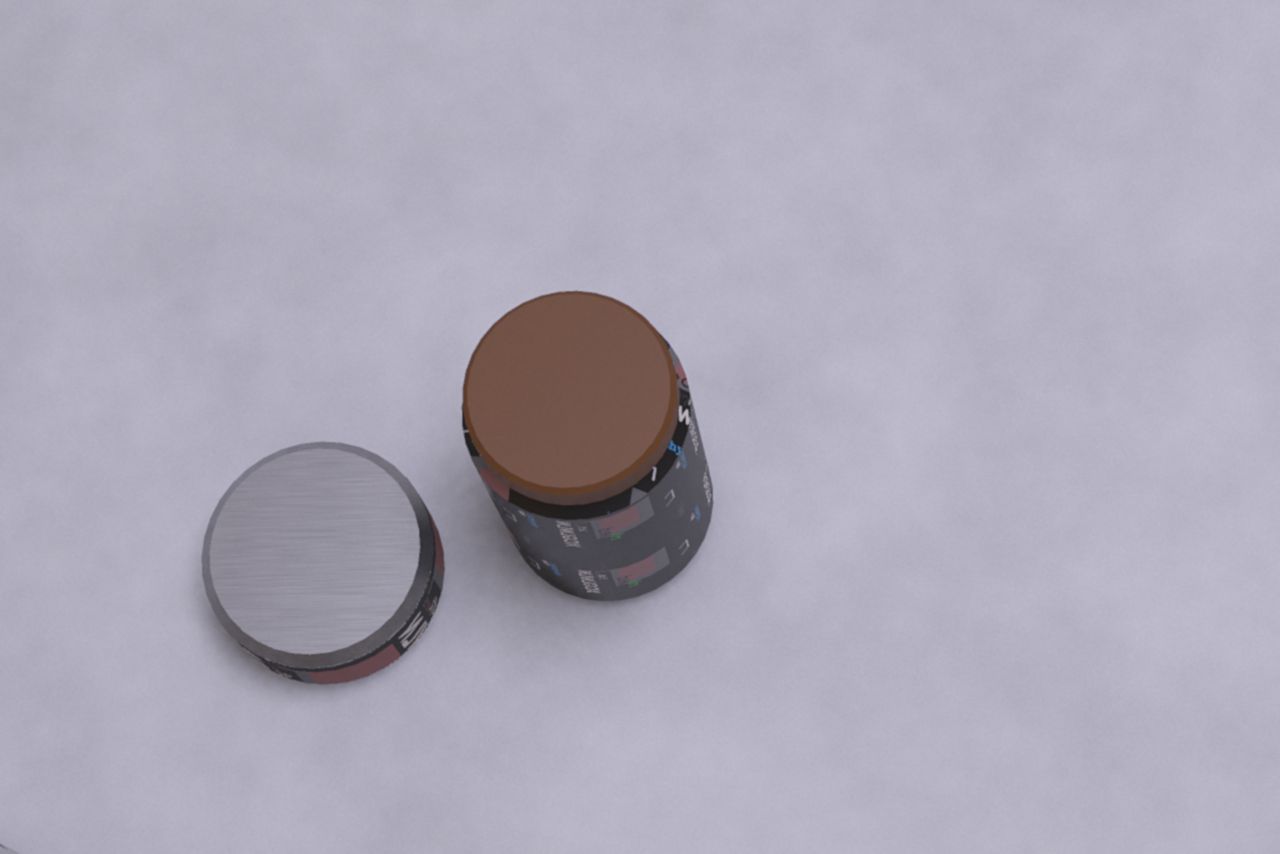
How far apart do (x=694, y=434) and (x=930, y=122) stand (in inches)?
7.83

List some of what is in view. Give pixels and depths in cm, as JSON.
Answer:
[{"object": "jar", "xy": [588, 444], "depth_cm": 89.8}]

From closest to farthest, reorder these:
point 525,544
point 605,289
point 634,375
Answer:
1. point 634,375
2. point 525,544
3. point 605,289

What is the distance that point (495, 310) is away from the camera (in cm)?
105.9

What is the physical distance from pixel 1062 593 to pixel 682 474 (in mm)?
161

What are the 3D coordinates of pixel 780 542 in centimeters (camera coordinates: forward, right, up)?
(101.9, 5.2, -4.3)

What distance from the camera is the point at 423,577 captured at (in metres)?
0.99

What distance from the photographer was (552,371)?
0.91 metres

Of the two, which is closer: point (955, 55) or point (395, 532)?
point (395, 532)

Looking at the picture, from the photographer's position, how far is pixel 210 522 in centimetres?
100.9

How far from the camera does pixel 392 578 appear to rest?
0.99 metres

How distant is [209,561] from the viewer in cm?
100.1

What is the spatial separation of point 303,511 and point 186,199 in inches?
6.13

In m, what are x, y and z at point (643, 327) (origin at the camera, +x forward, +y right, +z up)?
(0.909, 0.001, 0.033)

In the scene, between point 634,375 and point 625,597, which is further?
point 625,597

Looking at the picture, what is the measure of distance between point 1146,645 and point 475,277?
0.29 m

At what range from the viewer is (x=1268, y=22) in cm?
106.5

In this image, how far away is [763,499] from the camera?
40.34 inches
